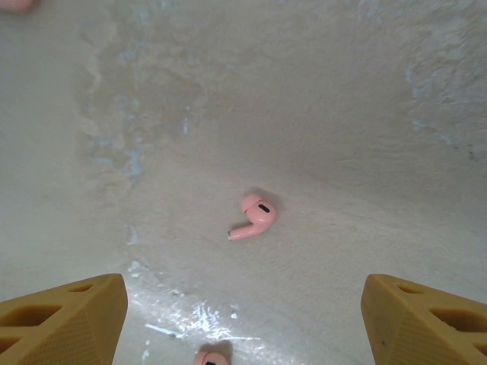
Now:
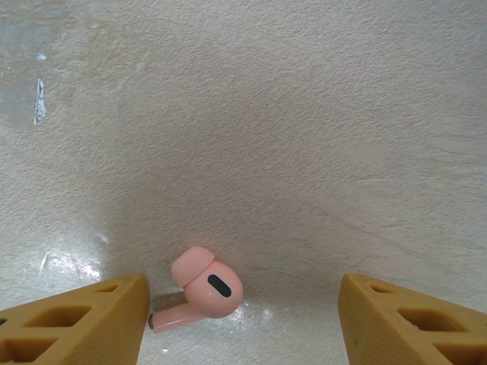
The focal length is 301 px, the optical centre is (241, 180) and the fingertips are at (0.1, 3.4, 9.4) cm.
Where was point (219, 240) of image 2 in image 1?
[265, 190]
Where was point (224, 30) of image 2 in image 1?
[267, 92]
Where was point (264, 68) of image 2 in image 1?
[286, 108]
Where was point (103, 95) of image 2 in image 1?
[213, 123]
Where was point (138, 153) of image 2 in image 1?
[225, 149]
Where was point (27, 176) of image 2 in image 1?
[175, 161]
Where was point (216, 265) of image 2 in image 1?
[262, 201]
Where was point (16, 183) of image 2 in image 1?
[170, 164]
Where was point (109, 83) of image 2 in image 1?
[215, 118]
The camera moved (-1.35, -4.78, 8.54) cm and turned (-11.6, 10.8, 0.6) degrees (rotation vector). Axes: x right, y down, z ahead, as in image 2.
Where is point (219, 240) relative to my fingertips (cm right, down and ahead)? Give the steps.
Same point in image 1: (265, 190)
Lens distortion: small
Without the rotation = (265, 190) rotated by (11.6, -10.8, -0.6) degrees = (208, 128)
Parallax in y = 128 - 240 = -112 px
Pixels from centre = 128 - 180 = -52 px
Depth = (focal length × move down - pixels from centre × move ahead) / parallax = (301 × (-4.78) - (-52) × 8.54) / (-112) = (-1438.78 - (-444.08)) / (-112) = -994.7 / (-112) = 8.9 cm
Right of the camera = (x - centre x) × depth / focal length = (219 - 241) × 8.9 / 301 = -0.7 cm
Down from the camera = (y - centre y) × depth / focal length = (240 - 180) × 8.9 / 301 = 1.8 cm
Offset = (right, down, depth) - fingertips = (-0.7, 1.8, 8.9) - (0.1, 3.4, 9.4) = (-0.8, -1.6, -0.5) cm
Is that point where the fingertips would close? maybe
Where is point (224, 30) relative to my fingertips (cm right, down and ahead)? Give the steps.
Same point in image 1: (267, 92)
Lens distortion: small
Without the rotation = (267, 92) rotated by (11.6, -10.8, -0.6) degrees = (208, 20)
Parallax in x = 208 - 224 = -16 px
Pixels from centre = 208 - 241 = -33 px
Depth = (focal length × move right - pixels from centre × move ahead) / parallax = (301 × (-1.35) - (-33) × 8.54) / (-16) = (-406.35 - (-281.82)) / (-16) = -124.53 / (-16) = 7.8 cm
Right of the camera = (x - centre x) × depth / focal length = (224 - 241) × 7.8 / 301 = -0.4 cm
Down from the camera = (y - centre y) × depth / focal length = (30 - 180) × 7.8 / 301 = -3.9 cm
Offset = (right, down, depth) - fingertips = (-0.4, -3.9, 7.8) - (0.1, 3.4, 9.4) = (-0.5, -7.3, -1.6) cm
Is that point where the fingertips would close? no
